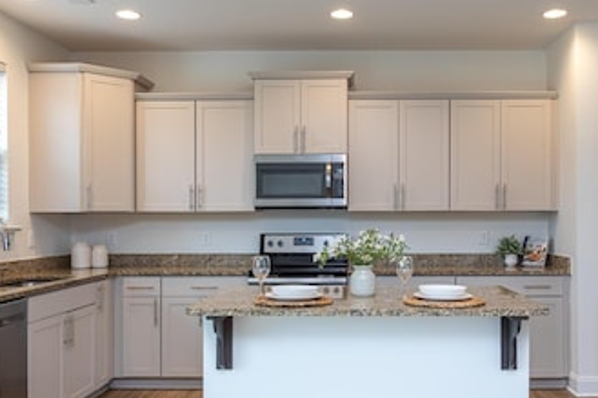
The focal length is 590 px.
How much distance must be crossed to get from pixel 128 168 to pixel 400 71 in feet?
7.61

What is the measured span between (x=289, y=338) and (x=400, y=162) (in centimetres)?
226

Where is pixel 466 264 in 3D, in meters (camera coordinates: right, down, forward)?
(1.40, 0.55, 4.75)

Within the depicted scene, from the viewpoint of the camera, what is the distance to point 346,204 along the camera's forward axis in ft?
15.0

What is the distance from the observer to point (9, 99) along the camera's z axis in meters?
4.40

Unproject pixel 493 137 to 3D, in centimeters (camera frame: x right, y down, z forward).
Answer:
(154, -49, 450)

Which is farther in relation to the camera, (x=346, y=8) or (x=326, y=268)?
(x=326, y=268)

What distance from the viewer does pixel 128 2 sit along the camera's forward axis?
4014 millimetres

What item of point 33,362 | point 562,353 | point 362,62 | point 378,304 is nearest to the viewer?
point 378,304

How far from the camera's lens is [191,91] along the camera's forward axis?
5.09 metres

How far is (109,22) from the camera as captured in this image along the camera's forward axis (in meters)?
4.44

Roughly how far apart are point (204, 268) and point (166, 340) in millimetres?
636

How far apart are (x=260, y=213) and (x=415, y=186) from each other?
52.0 inches

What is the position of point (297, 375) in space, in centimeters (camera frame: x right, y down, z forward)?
(0, 82, 271)

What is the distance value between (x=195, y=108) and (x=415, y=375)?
3.02 meters

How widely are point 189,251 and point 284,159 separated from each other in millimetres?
1198

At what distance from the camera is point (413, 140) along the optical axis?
4587 mm

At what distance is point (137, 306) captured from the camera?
460 centimetres

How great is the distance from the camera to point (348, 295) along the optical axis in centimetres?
282

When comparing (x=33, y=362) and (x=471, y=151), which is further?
(x=471, y=151)

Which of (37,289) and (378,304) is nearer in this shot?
(378,304)

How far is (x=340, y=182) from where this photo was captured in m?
4.52

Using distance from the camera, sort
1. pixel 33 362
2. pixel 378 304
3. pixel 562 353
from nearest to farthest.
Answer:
pixel 378 304, pixel 33 362, pixel 562 353
